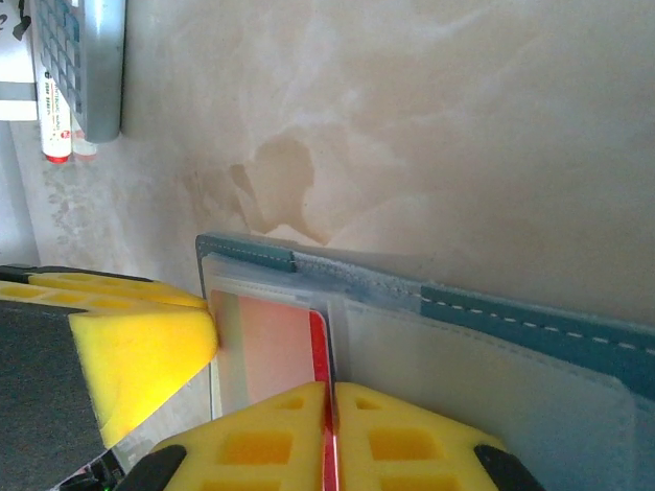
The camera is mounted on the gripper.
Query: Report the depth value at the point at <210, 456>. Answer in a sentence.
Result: The depth is 0.06 m.
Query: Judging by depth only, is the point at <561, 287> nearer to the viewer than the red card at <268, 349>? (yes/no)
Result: Yes.
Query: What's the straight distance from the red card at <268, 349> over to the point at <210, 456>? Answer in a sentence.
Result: I'd say 0.05 m.
